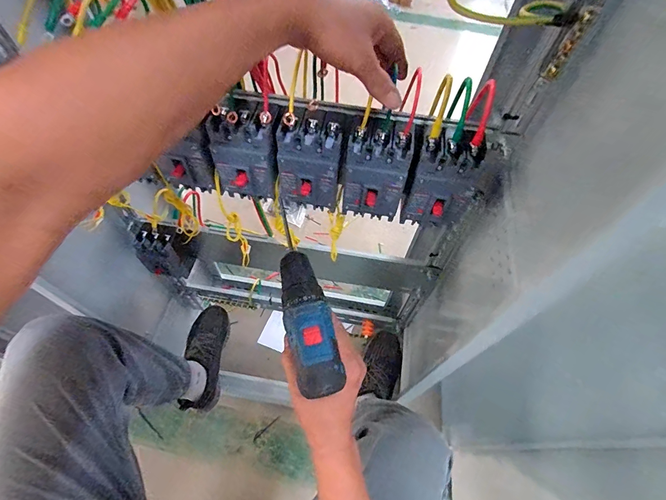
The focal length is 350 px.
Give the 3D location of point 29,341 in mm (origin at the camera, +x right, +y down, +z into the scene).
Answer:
(-414, 124, 470)

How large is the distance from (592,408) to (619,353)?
0.12m

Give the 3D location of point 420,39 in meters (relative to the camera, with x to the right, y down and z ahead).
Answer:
(0.583, -1.391, 2.287)

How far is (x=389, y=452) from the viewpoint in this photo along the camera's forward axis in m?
0.43

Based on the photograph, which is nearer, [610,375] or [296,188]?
[296,188]

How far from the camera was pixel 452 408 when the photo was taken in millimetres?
1048

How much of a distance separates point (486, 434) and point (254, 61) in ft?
3.37

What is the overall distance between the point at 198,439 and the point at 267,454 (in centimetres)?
23.2

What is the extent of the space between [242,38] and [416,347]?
0.84m

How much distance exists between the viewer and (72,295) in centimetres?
72.9

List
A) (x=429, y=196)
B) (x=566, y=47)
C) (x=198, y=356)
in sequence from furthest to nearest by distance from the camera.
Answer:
(x=198, y=356) > (x=429, y=196) > (x=566, y=47)

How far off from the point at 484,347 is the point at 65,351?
3.255 feet

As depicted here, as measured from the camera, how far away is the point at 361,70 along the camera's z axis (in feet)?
1.08

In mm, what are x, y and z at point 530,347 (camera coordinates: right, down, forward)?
(507, 249, 885)

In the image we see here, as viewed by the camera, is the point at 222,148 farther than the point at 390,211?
No

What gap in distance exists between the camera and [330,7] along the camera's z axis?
285mm

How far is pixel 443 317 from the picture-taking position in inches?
35.62

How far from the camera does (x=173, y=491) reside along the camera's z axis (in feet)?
3.39

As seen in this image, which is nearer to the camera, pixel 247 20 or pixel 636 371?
pixel 247 20

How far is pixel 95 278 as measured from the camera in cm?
75.9

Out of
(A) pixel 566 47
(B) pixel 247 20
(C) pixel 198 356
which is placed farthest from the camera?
(C) pixel 198 356

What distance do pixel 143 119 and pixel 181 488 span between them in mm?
1190

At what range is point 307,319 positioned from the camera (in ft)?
1.12
